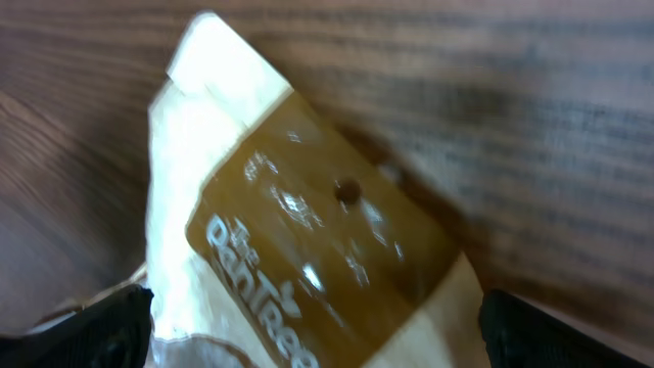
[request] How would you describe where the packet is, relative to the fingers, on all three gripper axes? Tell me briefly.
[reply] 0.4 centimetres left, 0.4 centimetres up and 0.7 centimetres forward.
